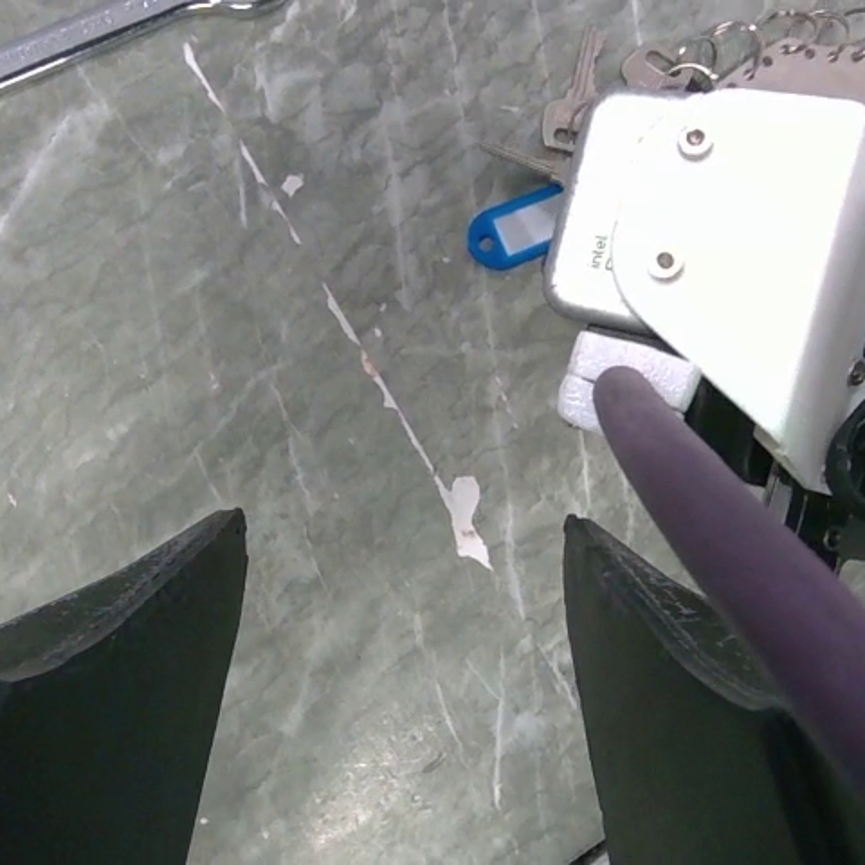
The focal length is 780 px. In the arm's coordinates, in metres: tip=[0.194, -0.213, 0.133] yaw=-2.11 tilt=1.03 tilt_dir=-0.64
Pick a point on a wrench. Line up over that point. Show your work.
Wrench: at (18, 74)
Spot straight below the gripper: (361, 534)
Error right in the image ≈ -0.122 m
Error up in the image ≈ 0.154 m
Image right, in the arm's axes = (cos(yaw), sin(yaw)) = (cos(-2.11), sin(-2.11)) = (-0.513, -0.858)
Image up, in the arm's axes = (-sin(yaw), cos(yaw)) = (0.858, -0.513)
Move = error right · image right + error up · image up = -0.122 · (-0.513, -0.858) + 0.154 · (0.858, -0.513) = (0.195, 0.026) m
Target = tip + move = (0.194, -0.213) + (0.195, 0.026) = (0.389, -0.187) m
Length of the move = √(0.195² + 0.026²) = 0.197 m
Lined up before moving (within 0.02 m)? 0.197 ≥ 0.02, so no
